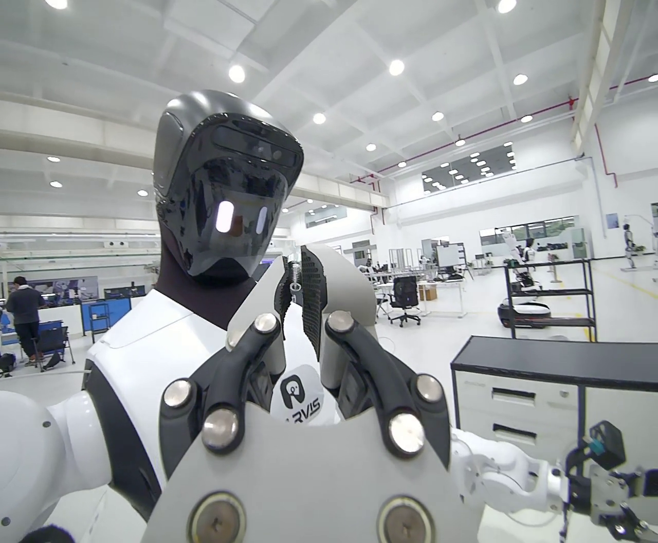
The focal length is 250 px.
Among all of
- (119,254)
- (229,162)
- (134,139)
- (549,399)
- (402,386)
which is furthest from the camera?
(119,254)

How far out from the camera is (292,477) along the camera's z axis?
50 mm

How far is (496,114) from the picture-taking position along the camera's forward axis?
501.2 centimetres

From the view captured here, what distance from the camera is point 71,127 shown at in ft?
11.028

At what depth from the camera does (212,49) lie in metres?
3.190

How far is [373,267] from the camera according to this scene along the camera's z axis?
22.208ft

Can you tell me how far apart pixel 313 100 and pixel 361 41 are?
3.844ft

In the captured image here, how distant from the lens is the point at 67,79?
3120 millimetres

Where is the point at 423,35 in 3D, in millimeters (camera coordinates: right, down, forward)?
(1519, -3244, 3299)

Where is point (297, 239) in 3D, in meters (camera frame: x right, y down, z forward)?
(-0.550, -0.584, 6.567)

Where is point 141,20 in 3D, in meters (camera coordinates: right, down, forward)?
(-2.103, -2.902, 2.707)

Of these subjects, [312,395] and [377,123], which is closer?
[312,395]

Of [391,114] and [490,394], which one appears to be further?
[391,114]

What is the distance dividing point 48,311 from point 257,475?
6.701 meters

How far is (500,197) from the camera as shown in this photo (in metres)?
5.675

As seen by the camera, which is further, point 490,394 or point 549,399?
point 490,394

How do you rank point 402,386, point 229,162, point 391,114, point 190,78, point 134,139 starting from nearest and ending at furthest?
point 402,386, point 229,162, point 190,78, point 134,139, point 391,114

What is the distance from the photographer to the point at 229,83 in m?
3.739

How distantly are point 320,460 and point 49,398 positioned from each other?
4192mm

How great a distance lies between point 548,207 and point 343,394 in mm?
7154

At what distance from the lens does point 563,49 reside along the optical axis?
3.294 meters

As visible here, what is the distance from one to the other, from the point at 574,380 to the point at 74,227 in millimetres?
7580

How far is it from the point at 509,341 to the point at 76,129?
545.1cm
